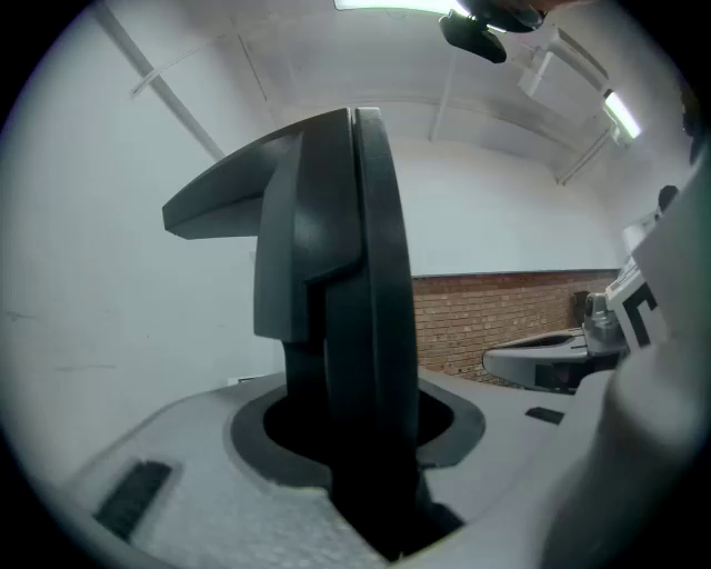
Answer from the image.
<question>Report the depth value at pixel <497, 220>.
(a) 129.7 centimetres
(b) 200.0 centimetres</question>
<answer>a</answer>
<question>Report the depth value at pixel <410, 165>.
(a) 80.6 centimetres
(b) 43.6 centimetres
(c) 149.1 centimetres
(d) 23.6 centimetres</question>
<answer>c</answer>
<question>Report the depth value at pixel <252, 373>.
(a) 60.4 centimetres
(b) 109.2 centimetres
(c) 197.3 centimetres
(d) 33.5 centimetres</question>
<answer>b</answer>
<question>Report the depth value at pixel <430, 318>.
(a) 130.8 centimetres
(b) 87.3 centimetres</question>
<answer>a</answer>
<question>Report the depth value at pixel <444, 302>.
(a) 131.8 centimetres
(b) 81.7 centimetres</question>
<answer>a</answer>
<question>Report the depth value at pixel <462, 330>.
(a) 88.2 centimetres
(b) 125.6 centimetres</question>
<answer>b</answer>
